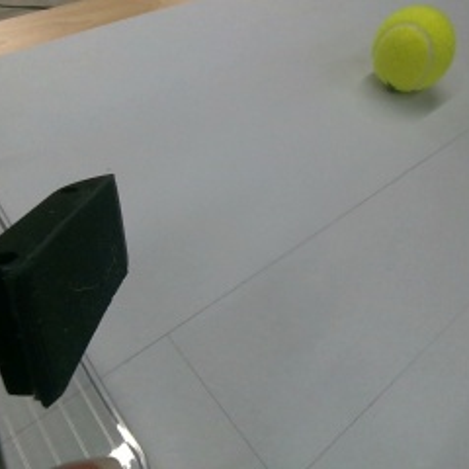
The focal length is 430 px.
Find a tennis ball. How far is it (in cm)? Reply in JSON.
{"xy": [415, 43], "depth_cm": 32.4}
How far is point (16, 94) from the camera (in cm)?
32.4
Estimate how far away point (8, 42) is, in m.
0.404
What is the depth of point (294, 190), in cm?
28.8
